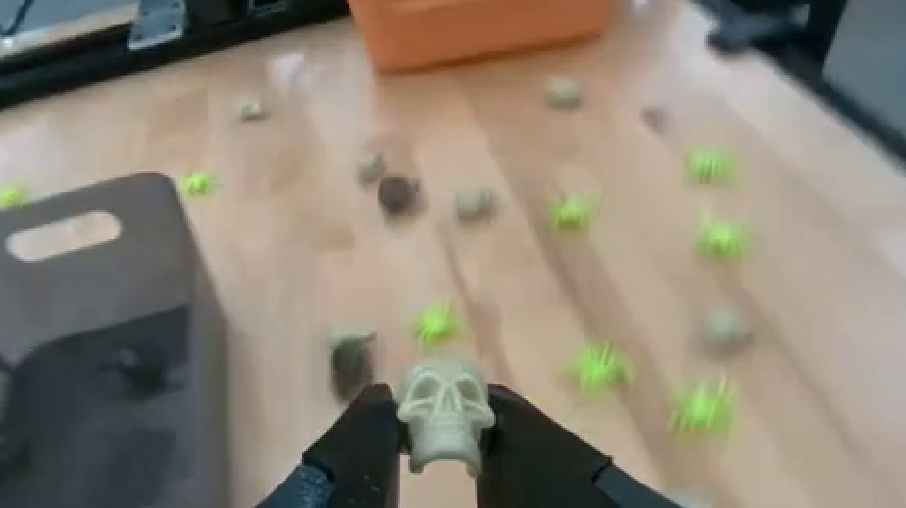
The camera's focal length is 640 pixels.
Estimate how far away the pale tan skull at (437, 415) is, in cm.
9.9
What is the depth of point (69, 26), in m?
0.68
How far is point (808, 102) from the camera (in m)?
0.37
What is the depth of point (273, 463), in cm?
27.7
